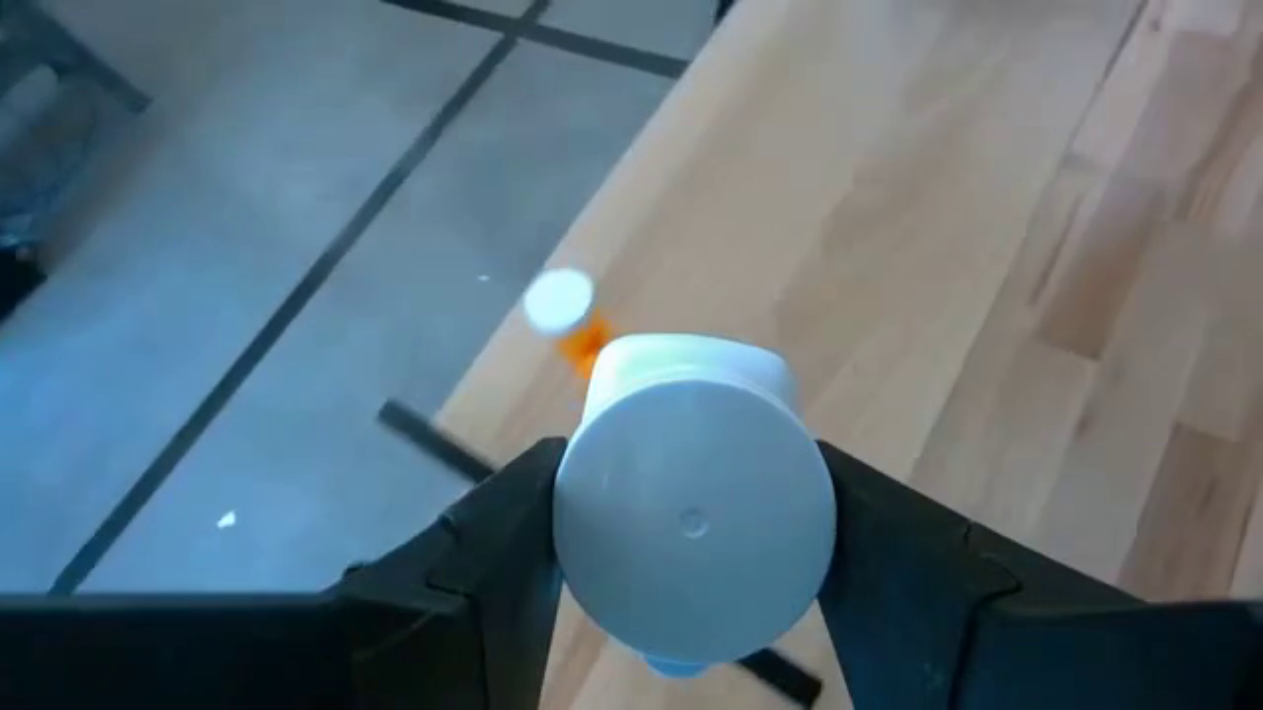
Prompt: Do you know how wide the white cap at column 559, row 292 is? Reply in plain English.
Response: I'd estimate 0.026m.

